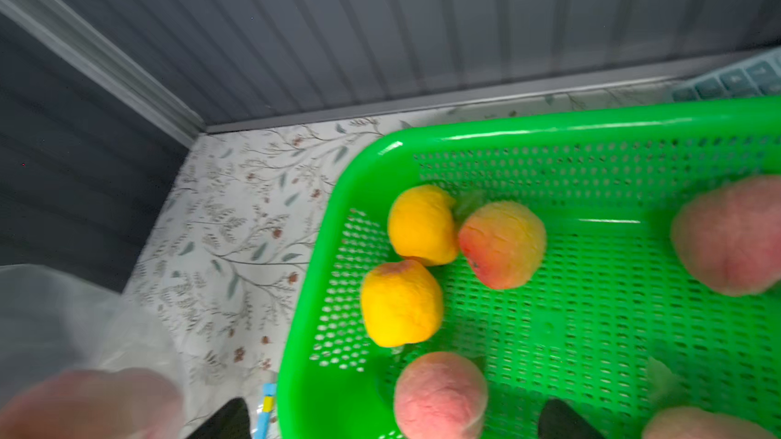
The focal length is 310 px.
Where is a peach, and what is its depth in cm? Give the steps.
Location: (502, 236)
Opposite edges: (473, 213), (533, 273)
Size in the image = √((533 - 473)² + (273 - 213)²) = 85 px
Physical size ≈ 6.0 cm
Distance = focal length × physical size / size in the image = 310 × 6.0 / 85 = 21.9 cm
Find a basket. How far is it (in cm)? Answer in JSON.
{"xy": [603, 171], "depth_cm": 24.0}
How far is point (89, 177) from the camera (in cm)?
49.9
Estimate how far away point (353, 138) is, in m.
0.440
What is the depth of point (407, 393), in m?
0.221
